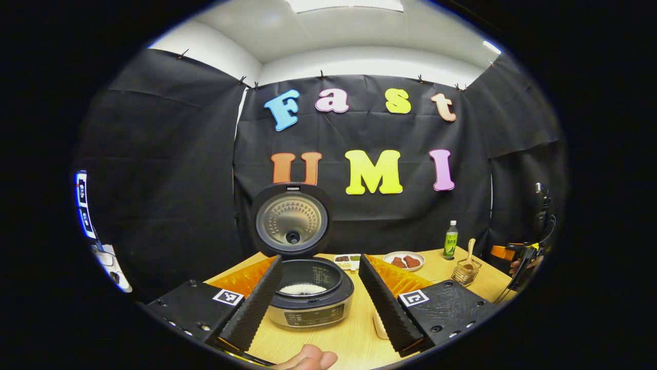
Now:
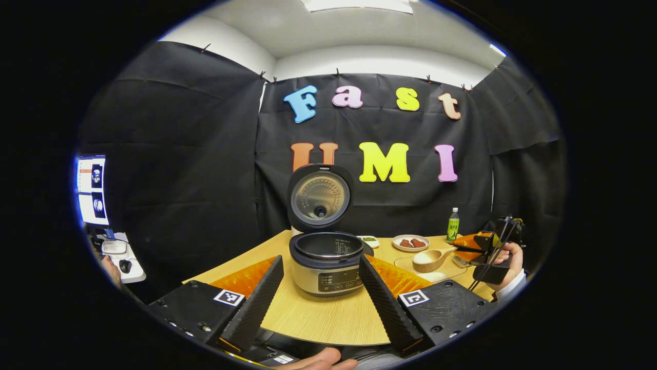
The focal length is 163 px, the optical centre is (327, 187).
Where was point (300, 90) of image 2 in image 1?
[281, 95]
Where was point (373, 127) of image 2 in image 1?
[361, 133]
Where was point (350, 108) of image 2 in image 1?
[334, 113]
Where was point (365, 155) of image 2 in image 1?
[351, 165]
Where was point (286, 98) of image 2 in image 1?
[267, 105]
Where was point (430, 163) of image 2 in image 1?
[425, 171]
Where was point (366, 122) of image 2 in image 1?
[353, 127]
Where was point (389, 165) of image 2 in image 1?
[379, 175]
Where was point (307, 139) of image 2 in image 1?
[288, 149]
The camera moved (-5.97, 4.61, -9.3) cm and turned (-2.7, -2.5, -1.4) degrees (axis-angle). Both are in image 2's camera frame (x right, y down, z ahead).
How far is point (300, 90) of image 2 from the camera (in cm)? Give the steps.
In image 1: (281, 95)
Lens distortion: too large to triangulate
Depth by eye ≈ 108.0 cm
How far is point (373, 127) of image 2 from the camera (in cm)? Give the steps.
In image 1: (361, 133)
Lens distortion: too large to triangulate
Depth by eye ≈ 105.2 cm
